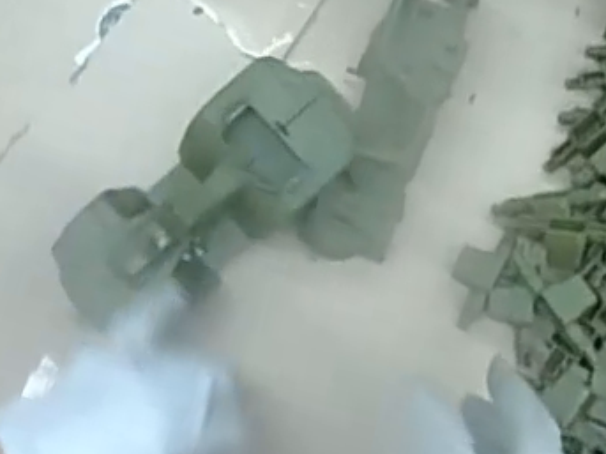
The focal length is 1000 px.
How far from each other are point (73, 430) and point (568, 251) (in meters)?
0.289

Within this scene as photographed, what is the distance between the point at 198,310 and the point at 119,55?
0.175m

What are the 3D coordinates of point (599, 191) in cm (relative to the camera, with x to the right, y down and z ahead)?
(17.0, -2.1, 58.0)

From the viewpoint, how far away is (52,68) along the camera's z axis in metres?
0.623

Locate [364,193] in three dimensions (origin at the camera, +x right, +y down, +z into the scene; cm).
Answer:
(3.6, -2.0, 59.1)

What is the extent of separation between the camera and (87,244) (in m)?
0.534

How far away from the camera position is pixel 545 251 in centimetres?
57.4

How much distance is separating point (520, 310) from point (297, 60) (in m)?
0.204

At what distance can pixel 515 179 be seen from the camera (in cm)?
60.3

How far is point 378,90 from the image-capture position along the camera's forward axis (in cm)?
60.1

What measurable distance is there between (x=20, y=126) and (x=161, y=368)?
0.715ft

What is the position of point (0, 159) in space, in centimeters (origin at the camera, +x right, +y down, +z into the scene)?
(-18.6, -4.2, 60.6)

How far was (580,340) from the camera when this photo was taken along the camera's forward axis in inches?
21.81

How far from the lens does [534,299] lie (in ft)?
1.858

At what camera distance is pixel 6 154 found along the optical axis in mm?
608

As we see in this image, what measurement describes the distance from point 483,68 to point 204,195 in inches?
7.89

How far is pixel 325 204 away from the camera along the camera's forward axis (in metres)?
0.590
